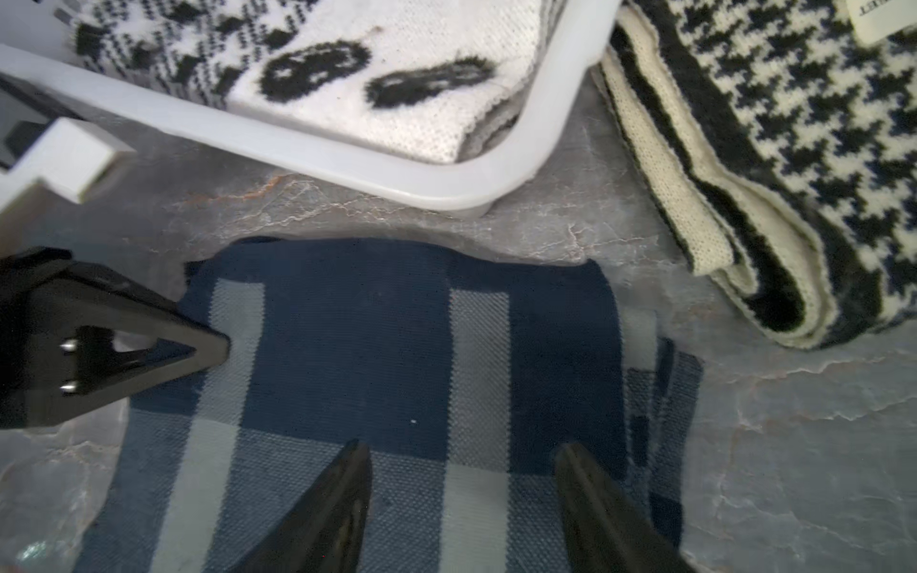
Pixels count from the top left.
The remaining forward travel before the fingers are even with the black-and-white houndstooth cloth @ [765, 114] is 0.111 m.
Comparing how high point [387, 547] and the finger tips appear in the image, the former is lower.
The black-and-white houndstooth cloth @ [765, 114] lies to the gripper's right.
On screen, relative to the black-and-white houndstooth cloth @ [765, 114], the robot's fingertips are lower.
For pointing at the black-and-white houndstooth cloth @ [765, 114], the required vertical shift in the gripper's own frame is up.
